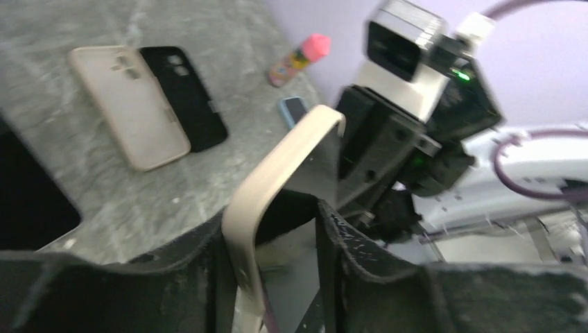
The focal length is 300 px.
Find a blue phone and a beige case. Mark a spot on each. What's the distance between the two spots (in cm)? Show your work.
Blue phone: pixel (292, 105), depth ≈ 59.5 cm
Beige case: pixel (113, 71), depth ≈ 34.9 cm
Offset across the image ≈ 21.1 cm
Depth offset = 59.5 − 34.9 = 24.6 cm
Distance = √(offset across the image² + depth offset²) = √(21.1² + 24.6²) = 32.4 cm
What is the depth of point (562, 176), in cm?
34.1
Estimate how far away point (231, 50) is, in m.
0.530
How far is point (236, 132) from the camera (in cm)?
46.8
